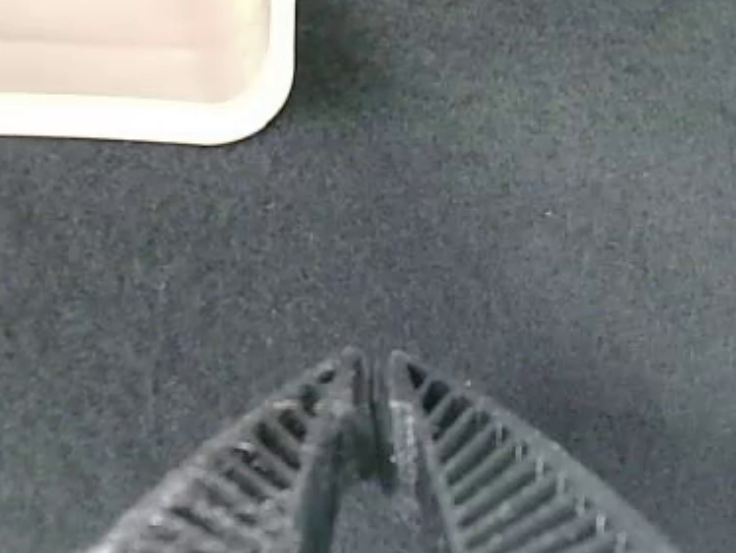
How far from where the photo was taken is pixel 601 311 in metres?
0.180

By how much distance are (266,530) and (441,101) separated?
116 mm

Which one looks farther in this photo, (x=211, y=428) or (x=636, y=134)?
(x=636, y=134)

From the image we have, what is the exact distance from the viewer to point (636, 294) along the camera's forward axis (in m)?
0.181

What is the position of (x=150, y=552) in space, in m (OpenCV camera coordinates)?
(-0.022, 0.028, 0.095)

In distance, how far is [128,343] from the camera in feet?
0.568

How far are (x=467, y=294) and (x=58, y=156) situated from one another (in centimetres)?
8.5

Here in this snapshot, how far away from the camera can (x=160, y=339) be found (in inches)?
6.84

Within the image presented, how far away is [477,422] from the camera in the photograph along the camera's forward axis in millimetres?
118

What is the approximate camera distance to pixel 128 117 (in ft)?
0.586

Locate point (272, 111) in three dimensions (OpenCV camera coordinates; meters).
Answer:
(-0.019, -0.034, 0.185)

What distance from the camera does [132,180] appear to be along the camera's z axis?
182 mm

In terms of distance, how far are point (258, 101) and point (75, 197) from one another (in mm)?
40

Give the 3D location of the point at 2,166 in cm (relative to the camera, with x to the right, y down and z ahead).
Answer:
(-7.1, -2.2, 18.1)

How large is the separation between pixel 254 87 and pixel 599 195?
0.245 feet

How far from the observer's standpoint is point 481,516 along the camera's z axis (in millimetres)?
101

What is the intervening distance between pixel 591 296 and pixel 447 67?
58 millimetres

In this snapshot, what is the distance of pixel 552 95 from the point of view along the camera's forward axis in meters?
0.192

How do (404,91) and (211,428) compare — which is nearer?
(211,428)
